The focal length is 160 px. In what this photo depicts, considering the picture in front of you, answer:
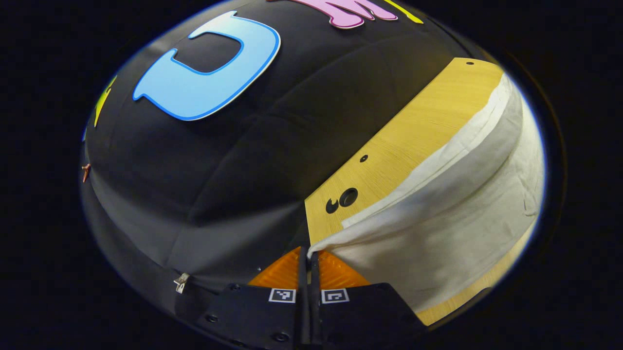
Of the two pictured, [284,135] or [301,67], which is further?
[284,135]

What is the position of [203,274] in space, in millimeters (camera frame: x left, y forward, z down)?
(351, 313, 357)

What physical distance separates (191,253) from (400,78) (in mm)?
892

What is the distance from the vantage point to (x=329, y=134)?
1.207ft

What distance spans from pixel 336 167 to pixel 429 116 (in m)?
0.33

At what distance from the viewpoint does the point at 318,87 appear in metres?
0.28

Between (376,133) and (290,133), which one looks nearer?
(290,133)

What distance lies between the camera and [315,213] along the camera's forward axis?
0.43 meters

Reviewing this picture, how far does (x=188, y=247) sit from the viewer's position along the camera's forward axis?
0.34m

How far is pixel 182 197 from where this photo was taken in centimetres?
31.2

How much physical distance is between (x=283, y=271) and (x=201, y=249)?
461 mm

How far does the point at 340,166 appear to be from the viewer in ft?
1.53

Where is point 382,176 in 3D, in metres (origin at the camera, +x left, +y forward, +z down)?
(-0.161, 0.327, -0.005)

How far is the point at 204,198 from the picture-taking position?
1.129 feet

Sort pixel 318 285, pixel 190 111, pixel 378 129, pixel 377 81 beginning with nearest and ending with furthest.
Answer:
pixel 318 285, pixel 190 111, pixel 377 81, pixel 378 129

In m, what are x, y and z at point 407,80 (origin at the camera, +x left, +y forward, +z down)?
(-0.292, 0.316, -0.336)

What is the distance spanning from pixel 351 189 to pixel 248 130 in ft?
0.94

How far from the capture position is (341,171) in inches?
18.22

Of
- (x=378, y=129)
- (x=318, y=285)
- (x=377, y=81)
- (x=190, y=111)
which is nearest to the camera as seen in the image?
(x=318, y=285)

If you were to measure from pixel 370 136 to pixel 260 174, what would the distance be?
12.86 inches

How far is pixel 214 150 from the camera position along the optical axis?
0.952ft

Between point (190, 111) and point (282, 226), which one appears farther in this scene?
point (282, 226)

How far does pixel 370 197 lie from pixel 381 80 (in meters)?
0.34
